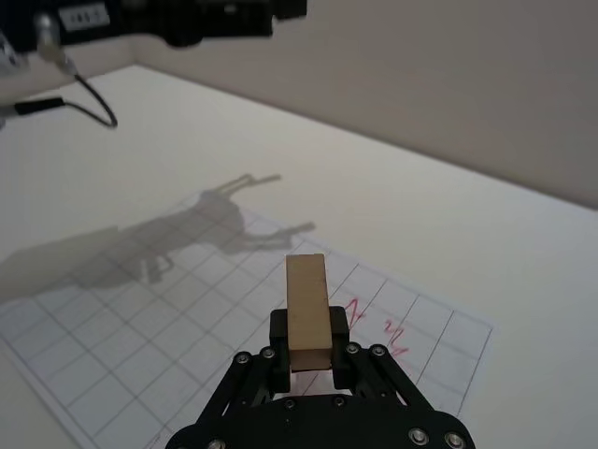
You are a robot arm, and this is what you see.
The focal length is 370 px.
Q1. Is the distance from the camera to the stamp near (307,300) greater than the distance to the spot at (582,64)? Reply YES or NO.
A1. NO.

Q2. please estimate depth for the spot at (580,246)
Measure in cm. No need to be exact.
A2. Approx. 31 centimeters.

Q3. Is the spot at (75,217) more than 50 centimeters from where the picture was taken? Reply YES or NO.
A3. NO.

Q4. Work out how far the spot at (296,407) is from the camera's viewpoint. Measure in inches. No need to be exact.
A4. Approx. 4 inches.

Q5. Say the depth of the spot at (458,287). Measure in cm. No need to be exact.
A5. Approx. 28 centimeters.

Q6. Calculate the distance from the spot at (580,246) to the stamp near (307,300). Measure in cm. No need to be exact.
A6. Approx. 27 centimeters.

